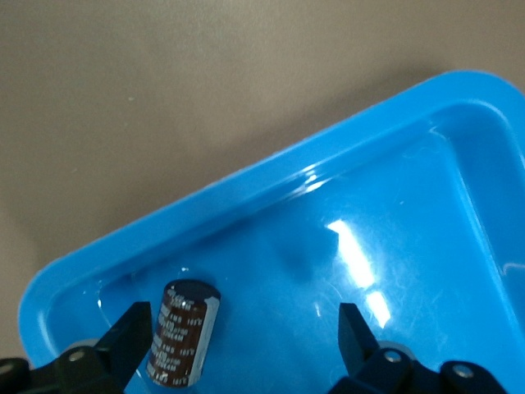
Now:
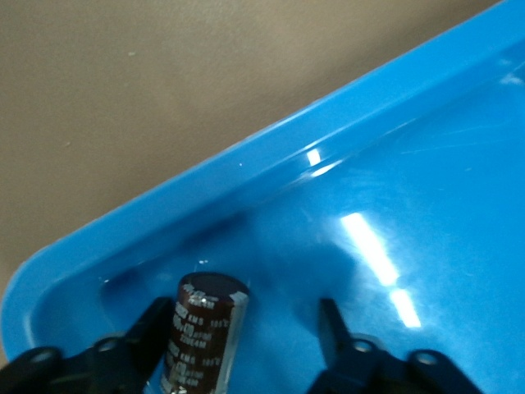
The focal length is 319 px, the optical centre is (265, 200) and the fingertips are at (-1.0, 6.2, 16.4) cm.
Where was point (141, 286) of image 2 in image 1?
[132, 290]
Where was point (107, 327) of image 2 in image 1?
[104, 322]
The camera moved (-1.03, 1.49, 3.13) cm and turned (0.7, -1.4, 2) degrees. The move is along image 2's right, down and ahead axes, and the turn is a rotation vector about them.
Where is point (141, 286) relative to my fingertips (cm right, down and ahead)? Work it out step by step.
Same point in image 1: (132, 290)
Lens distortion: small
Without the rotation = (132, 290) rotated by (-0.7, 1.4, -2) degrees = (144, 298)
Disparity in y = 298 - 286 = 12 px
Pixels from centre = 298 - 200 = 98 px
Depth = (focal length * move down - pixels from centre * move ahead) / disparity = (319 * 1.49 - 98 * 3.13) / 12 = (475.31 - 306.74) / 12 = 168.57 / 12 = 14.0 cm
Right of the camera = (x - centre x) * depth / focal length = (141 - 265) * 14.0 / 319 = -5.4 cm
Down from the camera = (y - centre y) * depth / focal length = (286 - 200) * 14.0 / 319 = 3.8 cm
From the fingertips = (right, down, depth) - fingertips = (-5.4, 3.8, 14.0) - (-1.0, 6.2, 16.4) = (-4.4, -2.4, -2.4) cm
Is that point where the fingertips would close? no
